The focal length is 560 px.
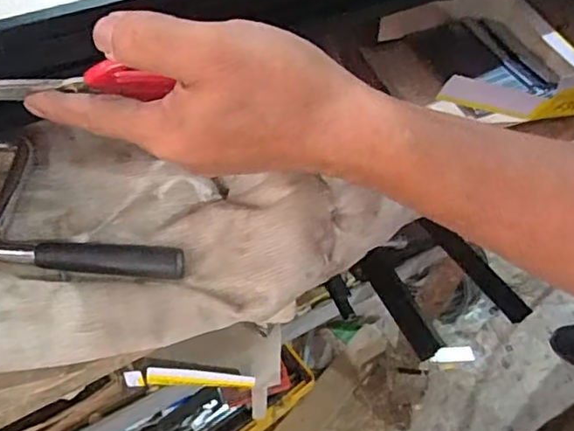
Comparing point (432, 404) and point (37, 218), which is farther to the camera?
point (432, 404)

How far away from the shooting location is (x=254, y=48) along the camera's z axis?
0.769ft

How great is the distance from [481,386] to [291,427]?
42.8cm

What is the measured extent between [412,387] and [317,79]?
3.218 feet

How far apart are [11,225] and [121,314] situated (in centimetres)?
10.7

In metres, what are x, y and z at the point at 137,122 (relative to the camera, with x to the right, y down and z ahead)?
(-0.071, -0.044, 0.262)

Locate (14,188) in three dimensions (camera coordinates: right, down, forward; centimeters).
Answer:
(-18.7, -1.9, 37.6)

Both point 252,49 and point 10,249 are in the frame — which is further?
point 10,249

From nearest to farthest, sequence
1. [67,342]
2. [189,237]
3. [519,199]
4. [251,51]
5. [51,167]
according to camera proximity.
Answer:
1. [251,51]
2. [519,199]
3. [67,342]
4. [189,237]
5. [51,167]

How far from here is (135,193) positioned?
36.4cm

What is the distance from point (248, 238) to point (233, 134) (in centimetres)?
8.9

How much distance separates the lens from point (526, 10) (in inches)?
20.16

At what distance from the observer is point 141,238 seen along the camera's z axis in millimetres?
342

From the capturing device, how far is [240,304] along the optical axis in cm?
32.0

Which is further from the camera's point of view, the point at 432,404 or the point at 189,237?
the point at 432,404

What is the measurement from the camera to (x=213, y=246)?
1.097ft

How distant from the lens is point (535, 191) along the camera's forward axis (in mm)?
261

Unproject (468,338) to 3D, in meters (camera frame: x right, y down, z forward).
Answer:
(0.409, 0.278, 1.294)

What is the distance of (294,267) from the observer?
0.318 meters

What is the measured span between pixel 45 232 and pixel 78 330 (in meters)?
0.085

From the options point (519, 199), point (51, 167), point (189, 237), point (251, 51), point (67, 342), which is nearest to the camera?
point (251, 51)

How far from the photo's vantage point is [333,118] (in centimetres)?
24.4

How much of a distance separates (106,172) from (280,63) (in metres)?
0.188
